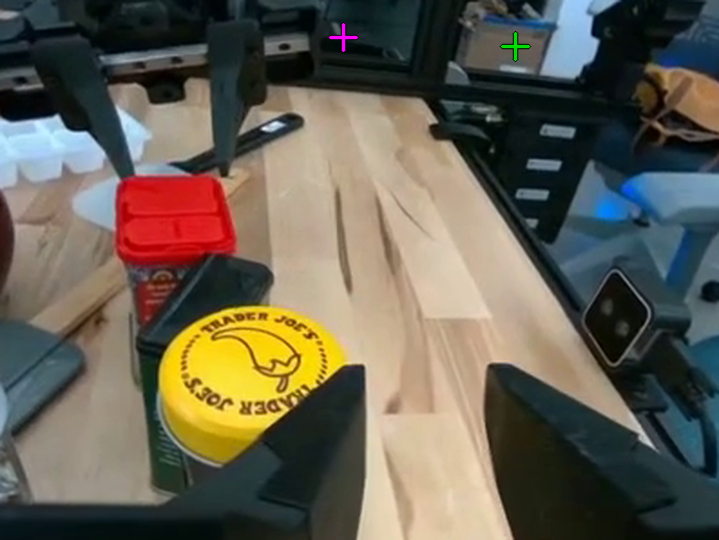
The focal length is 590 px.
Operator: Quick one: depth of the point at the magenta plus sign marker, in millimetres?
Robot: 761
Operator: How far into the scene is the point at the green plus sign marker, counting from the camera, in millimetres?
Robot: 3501
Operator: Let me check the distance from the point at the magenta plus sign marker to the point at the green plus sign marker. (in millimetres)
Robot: 3072
